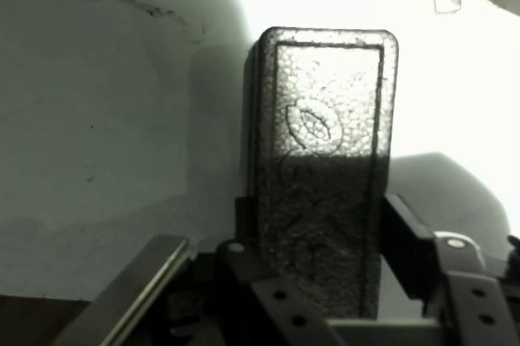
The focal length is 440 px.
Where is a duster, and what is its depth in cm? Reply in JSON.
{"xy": [326, 100], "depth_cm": 16.3}
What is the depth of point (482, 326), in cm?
8.6
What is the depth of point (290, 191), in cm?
16.4
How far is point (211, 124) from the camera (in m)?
0.192
